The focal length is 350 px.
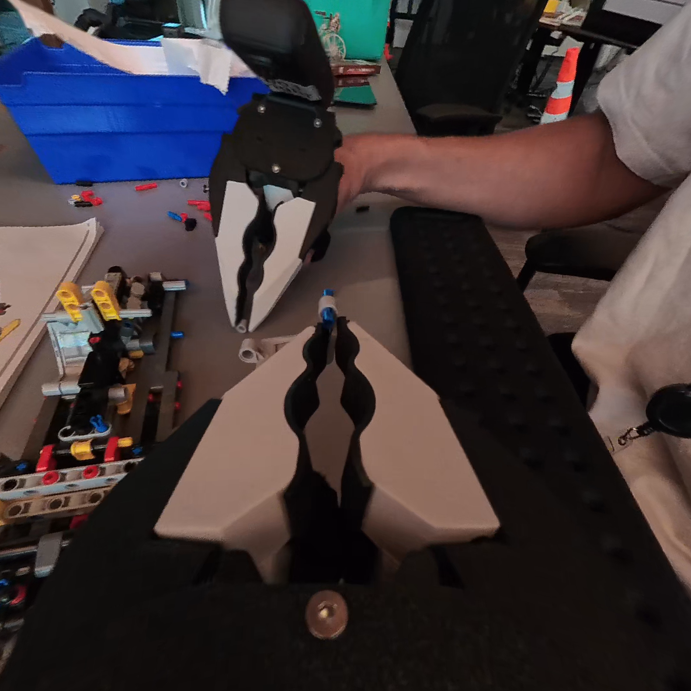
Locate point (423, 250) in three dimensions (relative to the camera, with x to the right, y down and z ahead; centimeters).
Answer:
(7.0, -8.4, 33.4)

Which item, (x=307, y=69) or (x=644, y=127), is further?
(x=644, y=127)

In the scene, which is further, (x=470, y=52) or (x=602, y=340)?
(x=470, y=52)

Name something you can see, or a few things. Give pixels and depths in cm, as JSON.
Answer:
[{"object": "blue bin", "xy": [117, 131], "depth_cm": 38.5}, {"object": "black mat", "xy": [480, 358], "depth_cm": 23.7}, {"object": "light grey bush", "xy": [327, 310], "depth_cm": 13.3}, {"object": "light grey connector", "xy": [259, 349], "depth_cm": 15.1}]

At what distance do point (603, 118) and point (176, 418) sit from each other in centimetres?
44.4

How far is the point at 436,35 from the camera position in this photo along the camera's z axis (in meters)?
1.156

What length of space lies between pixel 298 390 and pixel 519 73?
5320mm

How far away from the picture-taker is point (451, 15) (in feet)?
3.652

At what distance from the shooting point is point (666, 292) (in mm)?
269

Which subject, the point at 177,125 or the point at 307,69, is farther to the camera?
the point at 177,125

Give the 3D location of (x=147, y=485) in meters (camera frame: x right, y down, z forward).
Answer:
(-0.041, 0.030, 0.069)

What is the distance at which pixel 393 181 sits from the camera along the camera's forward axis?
0.344m

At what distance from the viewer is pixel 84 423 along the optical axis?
160 millimetres

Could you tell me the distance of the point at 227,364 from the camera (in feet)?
0.783

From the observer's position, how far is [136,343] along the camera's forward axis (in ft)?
0.730

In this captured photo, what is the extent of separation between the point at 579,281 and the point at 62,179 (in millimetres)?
1939

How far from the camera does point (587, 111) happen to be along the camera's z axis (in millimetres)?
3409

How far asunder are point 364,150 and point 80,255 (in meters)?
0.265
